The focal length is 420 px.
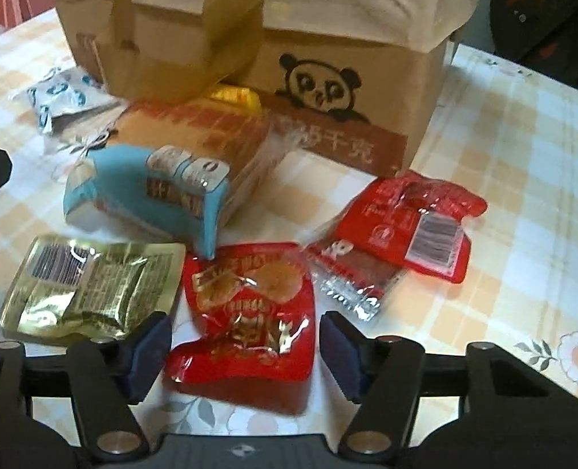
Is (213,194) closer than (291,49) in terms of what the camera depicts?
Yes

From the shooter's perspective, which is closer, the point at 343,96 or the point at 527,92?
the point at 343,96

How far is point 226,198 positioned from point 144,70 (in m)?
0.089

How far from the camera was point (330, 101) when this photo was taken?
21.8 centimetres

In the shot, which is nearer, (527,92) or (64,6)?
(64,6)

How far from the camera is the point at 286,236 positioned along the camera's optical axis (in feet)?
0.703

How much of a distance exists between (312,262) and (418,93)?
96 mm

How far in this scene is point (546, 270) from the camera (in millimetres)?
203

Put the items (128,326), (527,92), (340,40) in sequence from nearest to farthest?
(128,326) → (340,40) → (527,92)

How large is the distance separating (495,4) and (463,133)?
50.77 inches

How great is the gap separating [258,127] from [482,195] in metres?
0.140

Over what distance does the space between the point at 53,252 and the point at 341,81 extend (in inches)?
6.75

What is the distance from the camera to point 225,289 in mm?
175

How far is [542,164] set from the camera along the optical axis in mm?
265

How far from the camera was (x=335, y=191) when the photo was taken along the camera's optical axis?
237 millimetres

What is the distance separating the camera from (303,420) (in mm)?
153

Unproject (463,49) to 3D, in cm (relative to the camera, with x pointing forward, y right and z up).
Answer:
(39.4, 18.9, 19.1)

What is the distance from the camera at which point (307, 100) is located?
226 millimetres

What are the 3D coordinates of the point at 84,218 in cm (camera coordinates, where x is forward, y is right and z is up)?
(21.8, -11.3, 0.8)

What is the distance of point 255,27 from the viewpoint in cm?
19.4

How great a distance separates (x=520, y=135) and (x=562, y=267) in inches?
4.99

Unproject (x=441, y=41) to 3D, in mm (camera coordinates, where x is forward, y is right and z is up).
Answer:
(181, 76, 91)

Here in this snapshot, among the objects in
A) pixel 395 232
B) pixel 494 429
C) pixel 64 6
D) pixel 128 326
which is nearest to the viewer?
pixel 494 429
